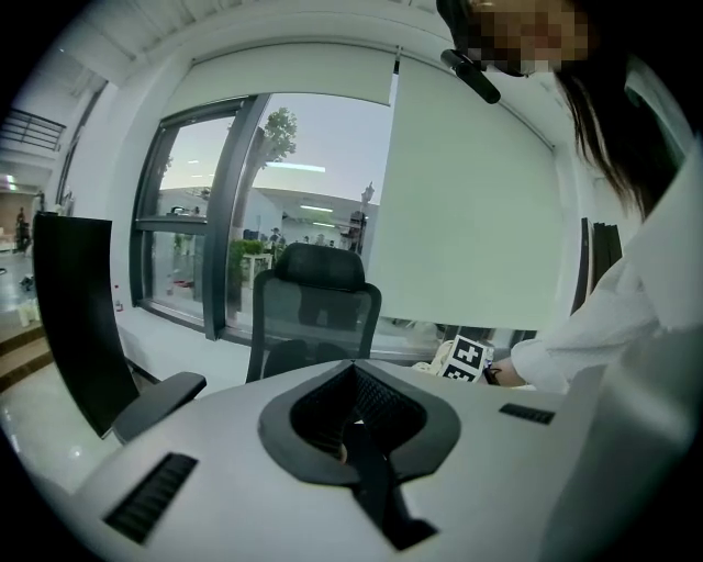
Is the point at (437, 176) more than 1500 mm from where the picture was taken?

no

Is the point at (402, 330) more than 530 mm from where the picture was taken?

yes

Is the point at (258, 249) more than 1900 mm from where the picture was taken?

no

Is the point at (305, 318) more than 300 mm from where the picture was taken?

yes

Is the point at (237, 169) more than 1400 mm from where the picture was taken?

no

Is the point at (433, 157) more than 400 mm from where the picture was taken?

yes

